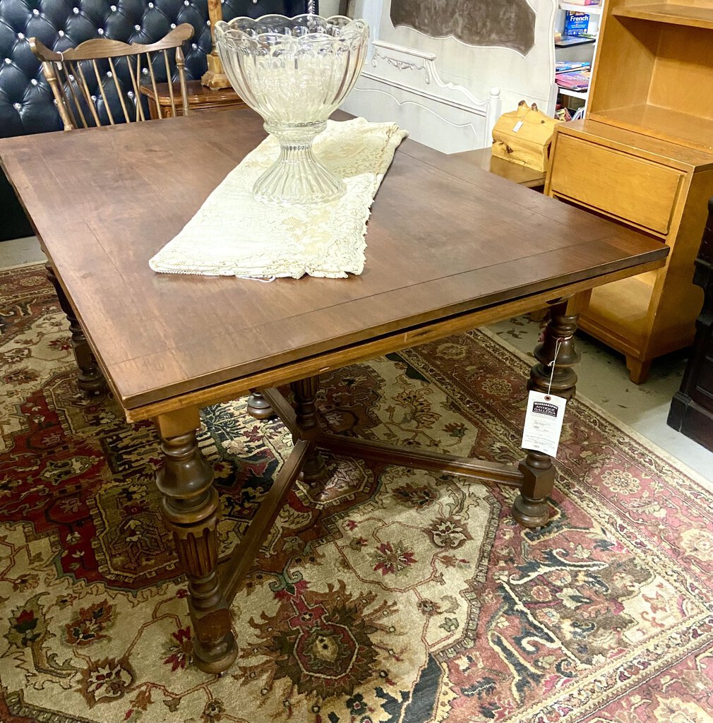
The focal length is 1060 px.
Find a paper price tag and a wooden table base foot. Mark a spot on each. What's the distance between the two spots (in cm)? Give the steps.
Paper price tag: pixel (543, 422), depth ≈ 201.2 cm
Wooden table base foot: pixel (215, 656), depth ≈ 187.2 cm
Gap in the image plane ≈ 72.9 cm
Depth gap = 201.2 - 187.2 = 14.0 cm
Total distance = sqrt(gap in the image plane^2 + depth gap^2) = sqrt(72.9^2 + 14.0^2) = 74.2 cm
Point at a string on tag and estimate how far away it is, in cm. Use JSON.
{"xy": [553, 361], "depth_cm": 201.4}
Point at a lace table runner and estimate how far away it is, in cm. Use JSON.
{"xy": [292, 226], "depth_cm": 186.3}
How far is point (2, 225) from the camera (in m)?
3.519
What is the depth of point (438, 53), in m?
3.395
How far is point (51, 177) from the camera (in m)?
2.111
